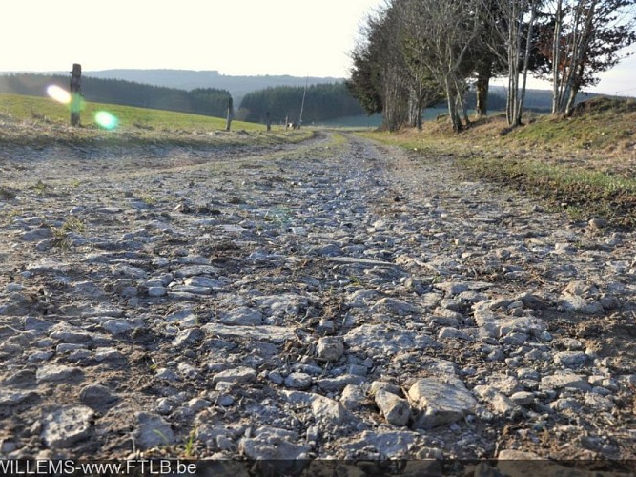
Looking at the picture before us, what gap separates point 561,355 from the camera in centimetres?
248

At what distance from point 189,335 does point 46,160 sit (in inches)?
364

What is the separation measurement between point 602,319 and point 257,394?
2.08 meters

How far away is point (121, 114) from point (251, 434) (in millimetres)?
58118

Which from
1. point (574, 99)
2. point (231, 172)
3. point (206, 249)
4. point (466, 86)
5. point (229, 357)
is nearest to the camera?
point (229, 357)

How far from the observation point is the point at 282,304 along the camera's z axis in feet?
10.2

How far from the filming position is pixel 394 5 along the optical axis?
4039 cm

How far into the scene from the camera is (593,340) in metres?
2.64

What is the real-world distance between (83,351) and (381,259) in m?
2.52

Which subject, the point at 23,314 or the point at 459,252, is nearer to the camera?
the point at 23,314

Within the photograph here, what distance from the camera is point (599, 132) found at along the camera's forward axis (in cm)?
1623

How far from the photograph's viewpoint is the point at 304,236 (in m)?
4.99

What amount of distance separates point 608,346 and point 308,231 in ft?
10.4

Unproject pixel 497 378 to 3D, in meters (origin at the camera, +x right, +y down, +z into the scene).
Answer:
(0.82, 0.64, 2.28)

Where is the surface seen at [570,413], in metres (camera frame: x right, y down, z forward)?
(1.01, 0.70, 1.99)

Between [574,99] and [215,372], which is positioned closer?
[215,372]

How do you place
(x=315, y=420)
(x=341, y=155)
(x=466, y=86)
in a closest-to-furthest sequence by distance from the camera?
(x=315, y=420), (x=341, y=155), (x=466, y=86)

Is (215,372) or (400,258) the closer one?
(215,372)

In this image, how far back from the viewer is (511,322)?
113 inches

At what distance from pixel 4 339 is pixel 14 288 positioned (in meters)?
0.70

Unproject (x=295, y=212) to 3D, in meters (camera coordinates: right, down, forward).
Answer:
(-0.29, -0.33, 6.35)

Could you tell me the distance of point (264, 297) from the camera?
322cm

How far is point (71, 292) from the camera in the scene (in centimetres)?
305
